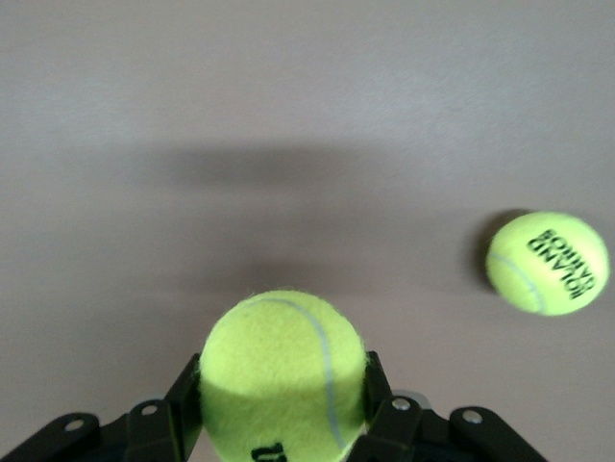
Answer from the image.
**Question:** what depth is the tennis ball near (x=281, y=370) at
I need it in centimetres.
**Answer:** Depth: 12.5 centimetres.

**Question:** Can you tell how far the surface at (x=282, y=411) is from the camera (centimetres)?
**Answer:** 12.2 centimetres.

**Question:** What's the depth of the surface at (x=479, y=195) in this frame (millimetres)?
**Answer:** It's about 270 millimetres away.

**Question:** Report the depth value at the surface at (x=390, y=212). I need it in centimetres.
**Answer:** It's about 28.0 centimetres away.

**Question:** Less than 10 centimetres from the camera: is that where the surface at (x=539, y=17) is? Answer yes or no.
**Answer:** no

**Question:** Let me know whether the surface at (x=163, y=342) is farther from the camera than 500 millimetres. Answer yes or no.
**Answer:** no

